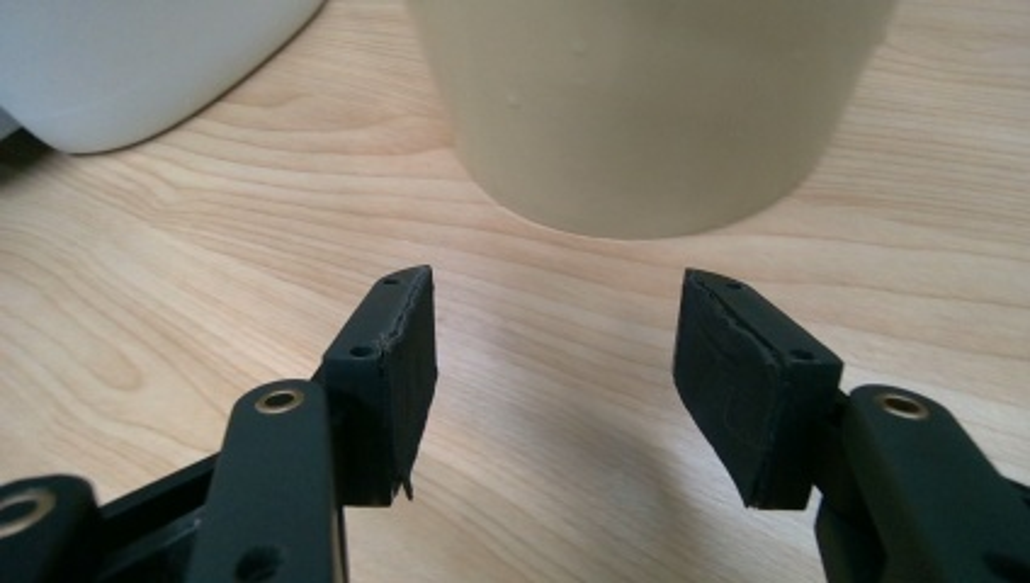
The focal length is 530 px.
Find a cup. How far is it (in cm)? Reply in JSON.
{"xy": [644, 112], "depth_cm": 12.2}
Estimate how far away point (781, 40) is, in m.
0.110
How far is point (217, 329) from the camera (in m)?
0.161
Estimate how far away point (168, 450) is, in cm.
13.9
